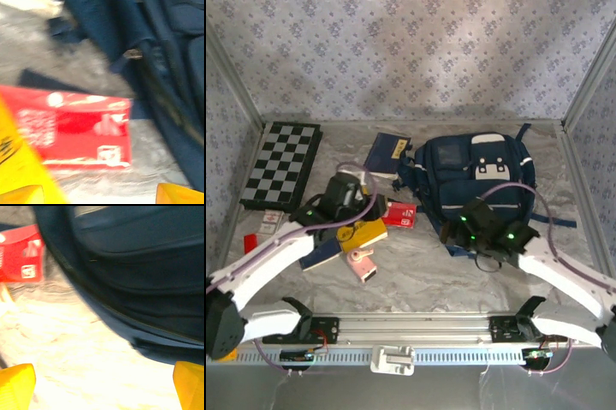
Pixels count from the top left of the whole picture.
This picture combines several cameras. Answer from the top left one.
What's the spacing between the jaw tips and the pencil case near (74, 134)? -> Approx. 16.6 centimetres
